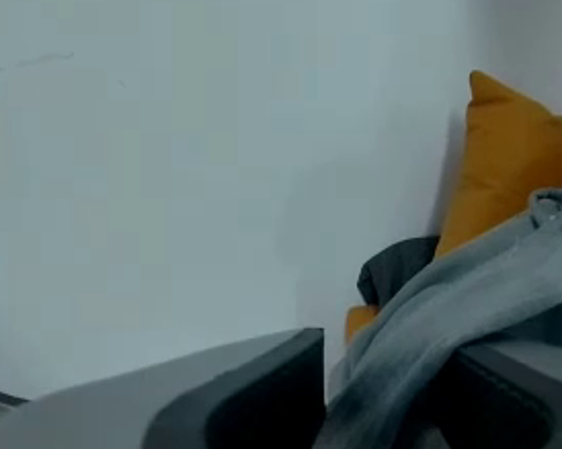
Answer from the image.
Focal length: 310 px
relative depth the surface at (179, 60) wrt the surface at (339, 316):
-170 millimeters.
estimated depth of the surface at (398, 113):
370 millimeters.
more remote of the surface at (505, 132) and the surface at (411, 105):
The surface at (411, 105).
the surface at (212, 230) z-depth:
482 millimeters.
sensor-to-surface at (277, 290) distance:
523 millimeters.
